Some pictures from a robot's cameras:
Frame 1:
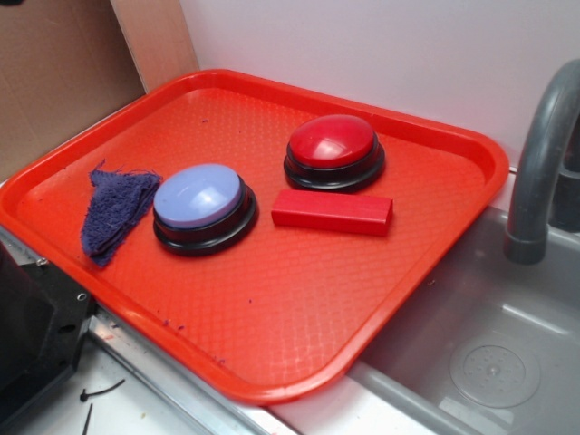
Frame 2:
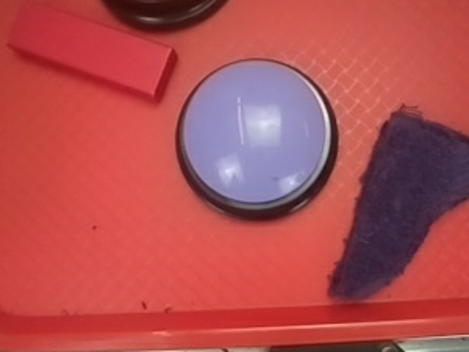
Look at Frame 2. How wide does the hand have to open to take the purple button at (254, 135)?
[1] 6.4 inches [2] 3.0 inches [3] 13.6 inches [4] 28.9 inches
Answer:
[2] 3.0 inches
